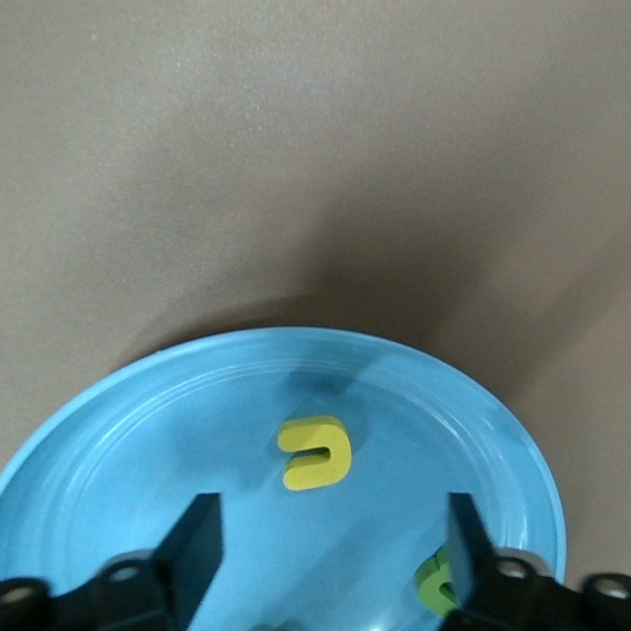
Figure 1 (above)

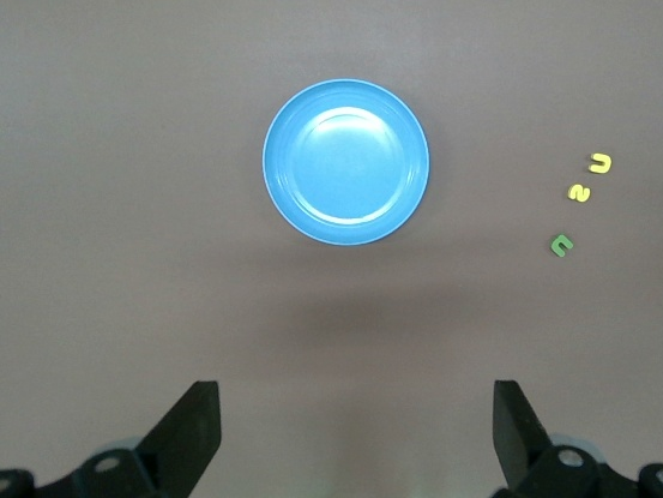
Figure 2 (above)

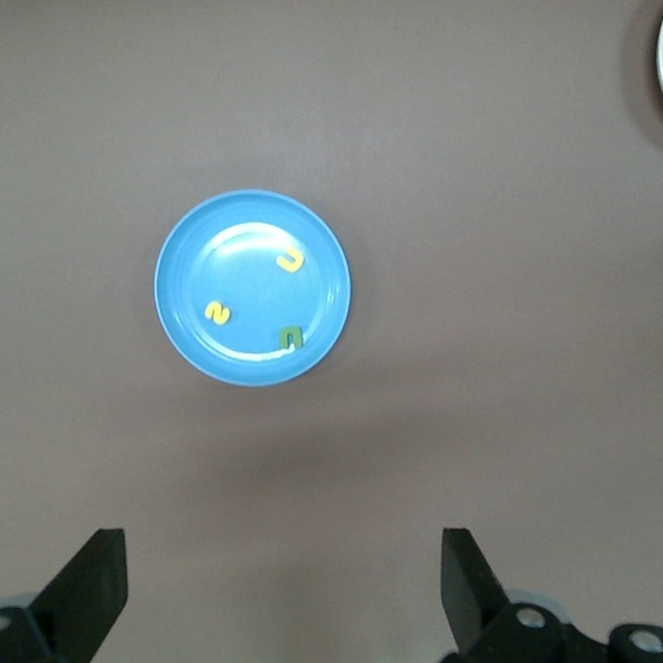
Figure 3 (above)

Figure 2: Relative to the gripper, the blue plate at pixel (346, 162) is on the left.
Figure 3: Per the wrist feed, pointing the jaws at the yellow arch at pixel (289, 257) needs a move up.
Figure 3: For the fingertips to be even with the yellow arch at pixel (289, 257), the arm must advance 399 mm.
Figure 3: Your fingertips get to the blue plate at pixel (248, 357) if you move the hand 65 mm left, 7 mm up and 402 mm forward.
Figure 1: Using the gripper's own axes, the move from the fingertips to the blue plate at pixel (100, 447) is 74 mm left, 22 mm up and 1 mm back.
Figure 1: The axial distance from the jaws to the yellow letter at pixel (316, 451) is 13 mm.
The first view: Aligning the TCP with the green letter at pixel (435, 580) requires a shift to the right.
